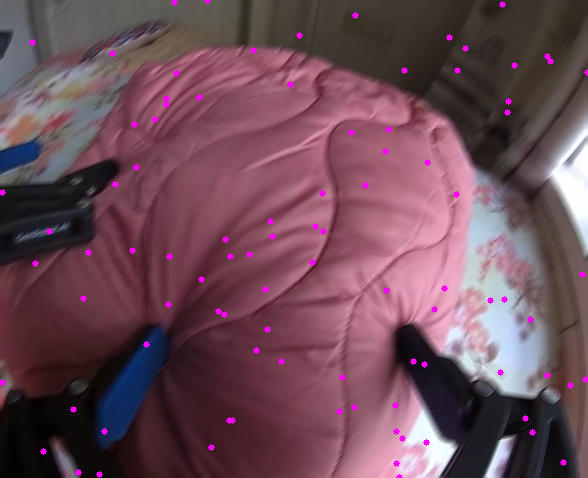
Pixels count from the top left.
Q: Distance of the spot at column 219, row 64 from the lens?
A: 16.3 cm
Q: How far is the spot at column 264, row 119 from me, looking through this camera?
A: 13.8 cm
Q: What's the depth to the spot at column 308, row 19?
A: 76.0 cm
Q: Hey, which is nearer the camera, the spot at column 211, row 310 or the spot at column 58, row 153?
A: the spot at column 211, row 310
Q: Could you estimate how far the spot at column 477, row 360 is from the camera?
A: 16.9 cm
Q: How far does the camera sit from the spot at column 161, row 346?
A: 9.2 cm
